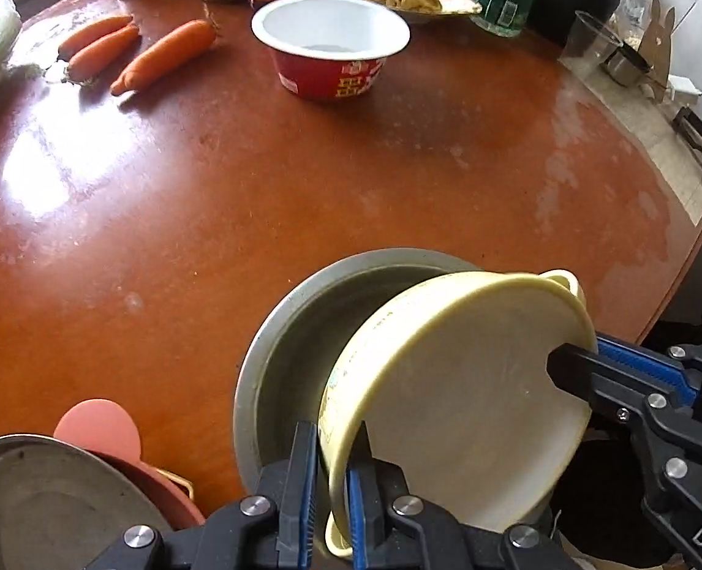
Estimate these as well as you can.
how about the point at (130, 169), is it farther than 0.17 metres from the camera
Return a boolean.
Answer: true
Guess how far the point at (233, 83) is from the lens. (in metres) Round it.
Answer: Its depth is about 0.26 metres.
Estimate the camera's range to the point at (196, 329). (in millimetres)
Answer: 184 millimetres or so.
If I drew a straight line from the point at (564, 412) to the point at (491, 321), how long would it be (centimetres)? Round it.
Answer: Looks like 5 centimetres.
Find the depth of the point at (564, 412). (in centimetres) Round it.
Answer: I'd say 13 centimetres.
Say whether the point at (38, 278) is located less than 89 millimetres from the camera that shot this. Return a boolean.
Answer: false
